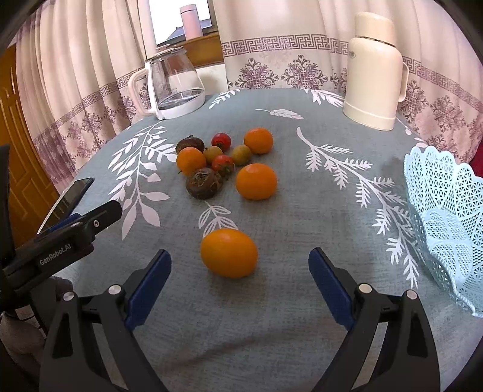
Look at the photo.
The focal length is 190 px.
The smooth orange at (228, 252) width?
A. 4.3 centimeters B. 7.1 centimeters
A
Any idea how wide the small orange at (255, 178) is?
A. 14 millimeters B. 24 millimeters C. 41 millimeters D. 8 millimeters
C
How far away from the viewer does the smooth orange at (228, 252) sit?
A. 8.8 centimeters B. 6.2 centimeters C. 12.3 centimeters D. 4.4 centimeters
C
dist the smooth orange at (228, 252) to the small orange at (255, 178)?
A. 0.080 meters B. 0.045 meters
A
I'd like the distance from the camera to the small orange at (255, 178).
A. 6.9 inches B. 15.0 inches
A
